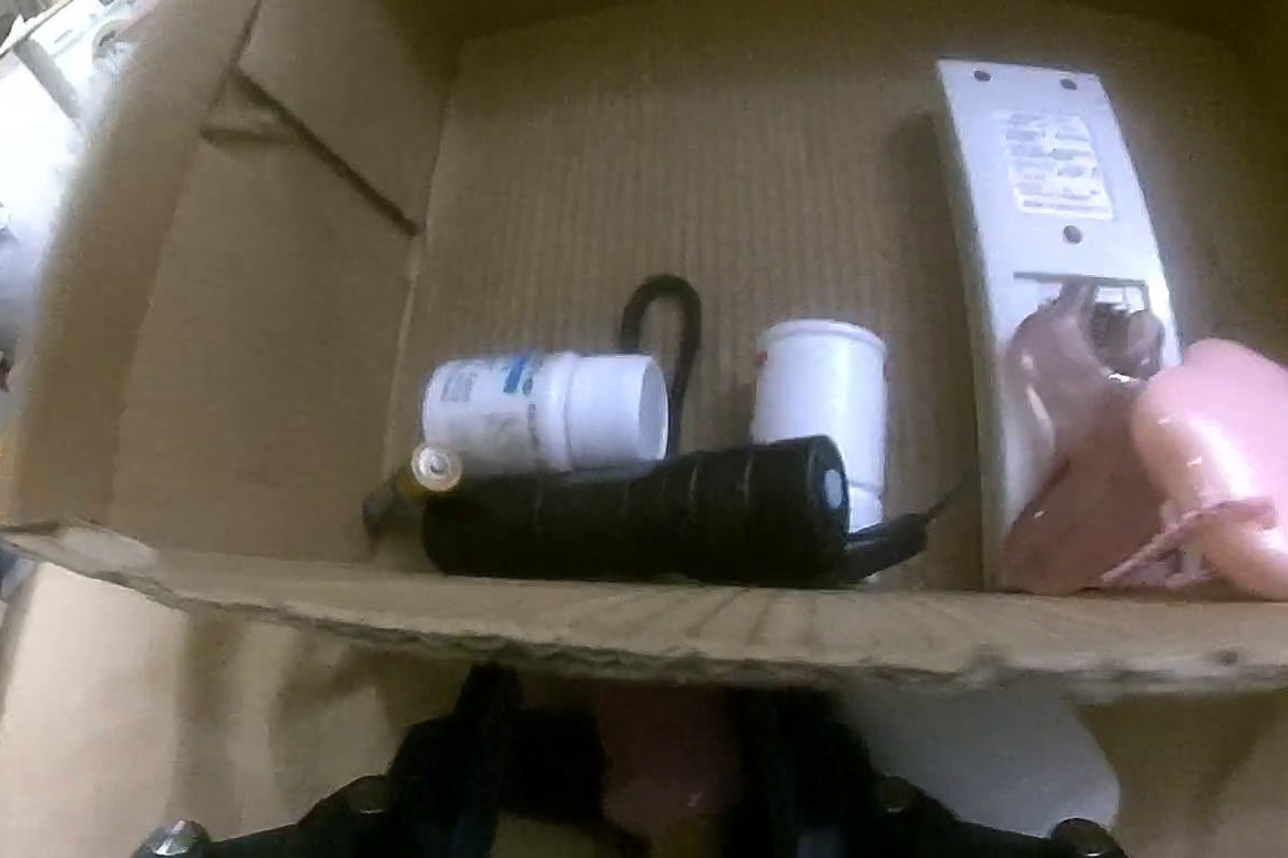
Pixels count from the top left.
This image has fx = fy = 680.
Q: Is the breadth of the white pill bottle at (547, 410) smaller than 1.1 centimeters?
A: no
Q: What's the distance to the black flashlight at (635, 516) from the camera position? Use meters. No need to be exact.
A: 0.12 meters
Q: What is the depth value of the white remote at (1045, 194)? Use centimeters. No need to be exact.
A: 11 centimeters
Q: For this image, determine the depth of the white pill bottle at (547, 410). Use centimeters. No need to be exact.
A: 13 centimeters
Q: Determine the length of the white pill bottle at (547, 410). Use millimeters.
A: 51 millimeters
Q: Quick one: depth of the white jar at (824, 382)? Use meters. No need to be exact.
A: 0.12 meters
